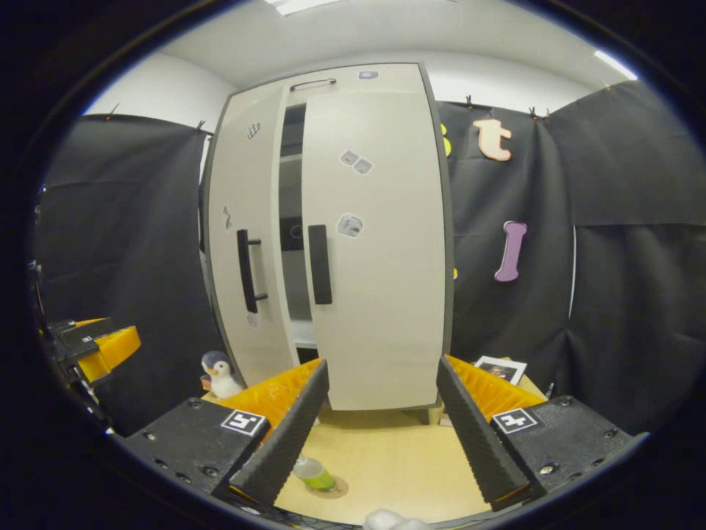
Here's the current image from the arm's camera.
Q1. I'm checking: the penguin toy at column 220, row 374 further than 30 centimeters from the camera? Answer yes or no.
A1. yes

Q2. Please identify which of the spot at column 440, row 432 and the spot at column 245, row 238 is nearest the camera.
A2. the spot at column 245, row 238

Q3. How far off is the beige cabinet at column 383, row 96 from whoever took this picture?
A3. 32.2 centimeters

Q4. I need to know if the spot at column 239, row 377 is closer than 30 centimeters to the camera. Answer yes or no.
A4. no

Q5. Is the gap between the camera and the spot at column 412, row 125 smaller than 49 centimeters? Answer yes or no.
A5. yes

